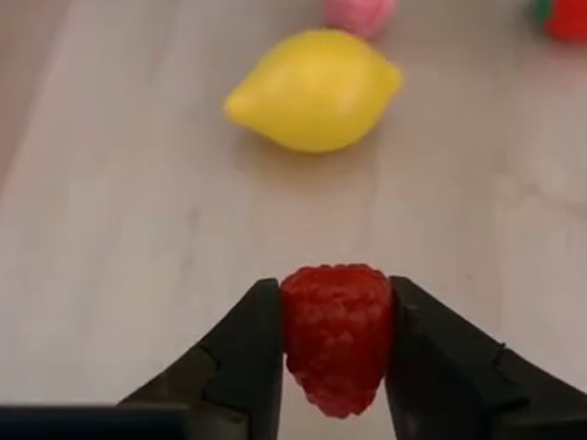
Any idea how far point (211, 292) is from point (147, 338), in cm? 2.7 cm
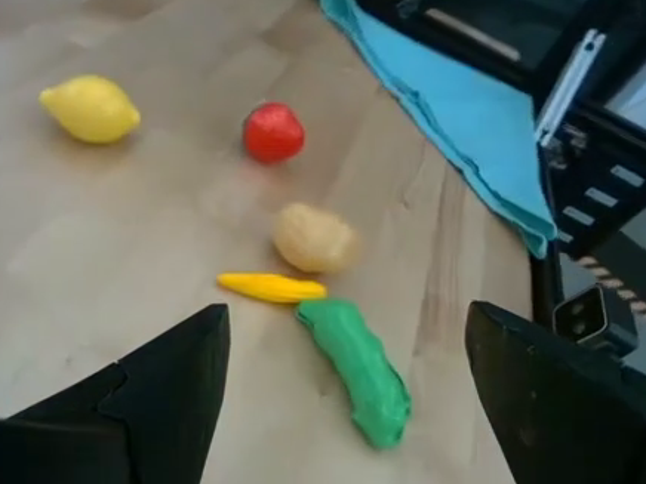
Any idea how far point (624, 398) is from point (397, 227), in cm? 32.8 cm
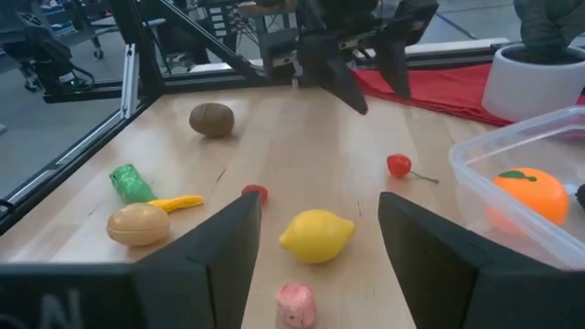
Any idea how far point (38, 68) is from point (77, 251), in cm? 57.1 cm
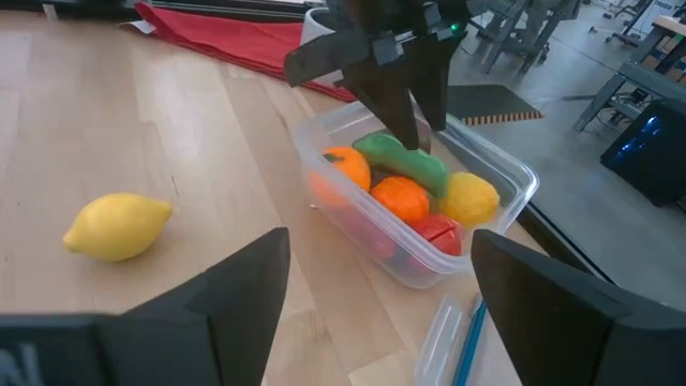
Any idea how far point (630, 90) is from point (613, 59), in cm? 225.5 cm
